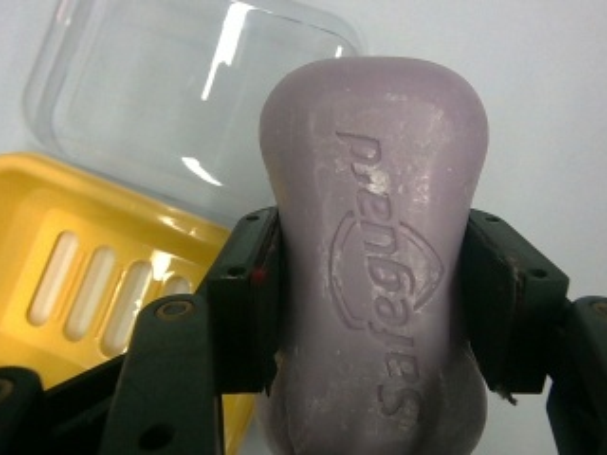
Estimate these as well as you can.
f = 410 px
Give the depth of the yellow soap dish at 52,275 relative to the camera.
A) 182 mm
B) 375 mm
A) 182 mm
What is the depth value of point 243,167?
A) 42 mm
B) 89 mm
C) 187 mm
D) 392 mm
C) 187 mm
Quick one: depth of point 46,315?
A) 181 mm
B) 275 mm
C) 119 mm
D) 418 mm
A) 181 mm
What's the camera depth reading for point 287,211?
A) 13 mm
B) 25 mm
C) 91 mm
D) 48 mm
C) 91 mm
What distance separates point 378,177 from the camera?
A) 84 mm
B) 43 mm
A) 84 mm
